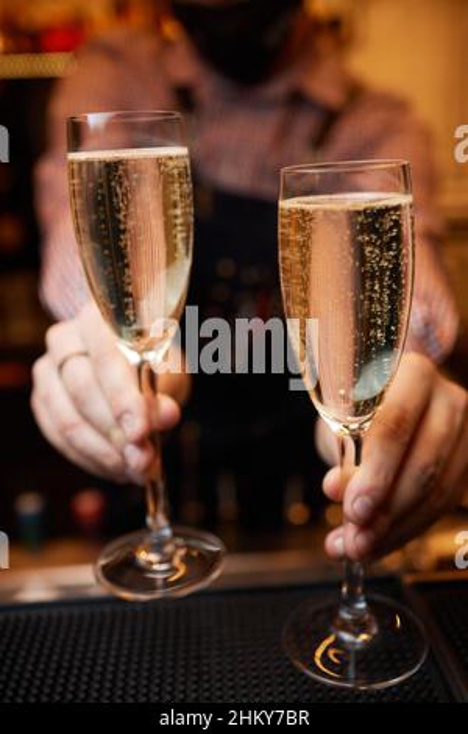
depth at the glass stem at column 353, row 581: 508 millimetres
the spot at pixel column 258, row 578 vs the spot at pixel column 320, row 250 depth delta: 81 millimetres
the spot at pixel column 439, row 341 distance from lens: 602 millimetres
straight-line distance the glass base at column 359, row 655 to the champagne flute at column 350, row 377: 117 millimetres
